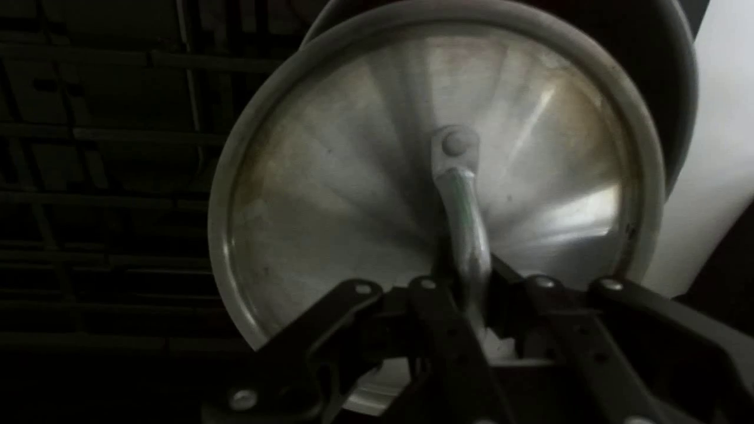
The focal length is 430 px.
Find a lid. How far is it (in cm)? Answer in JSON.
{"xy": [326, 217], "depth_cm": 18.1}
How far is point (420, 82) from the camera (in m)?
0.164
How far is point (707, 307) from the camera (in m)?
0.403
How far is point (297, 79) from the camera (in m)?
0.165
